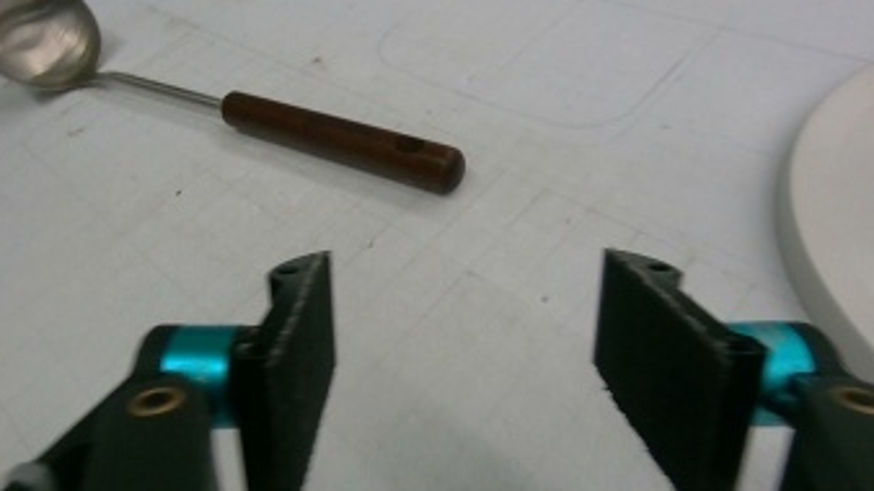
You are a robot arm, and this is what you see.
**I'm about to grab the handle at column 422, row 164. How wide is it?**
I'd estimate 1.8 centimetres.

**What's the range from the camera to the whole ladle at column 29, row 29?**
Close to 32.4 centimetres.

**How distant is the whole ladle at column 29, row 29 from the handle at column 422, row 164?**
roughly 26.8 centimetres

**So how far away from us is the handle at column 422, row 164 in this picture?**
Roughly 21.9 centimetres from the viewpoint.

